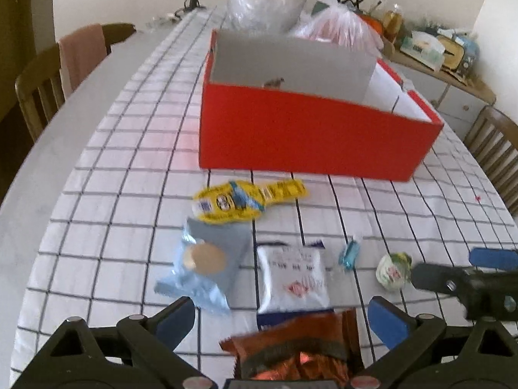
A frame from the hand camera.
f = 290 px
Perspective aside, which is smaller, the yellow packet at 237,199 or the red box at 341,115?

yellow packet

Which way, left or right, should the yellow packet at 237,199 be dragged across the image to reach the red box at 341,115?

right

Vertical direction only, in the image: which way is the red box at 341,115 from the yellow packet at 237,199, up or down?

up

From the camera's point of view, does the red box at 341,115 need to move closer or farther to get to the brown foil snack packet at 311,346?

closer

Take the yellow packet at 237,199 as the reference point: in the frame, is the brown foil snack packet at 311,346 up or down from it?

down

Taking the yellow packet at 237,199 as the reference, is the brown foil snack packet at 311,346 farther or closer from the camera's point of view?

closer

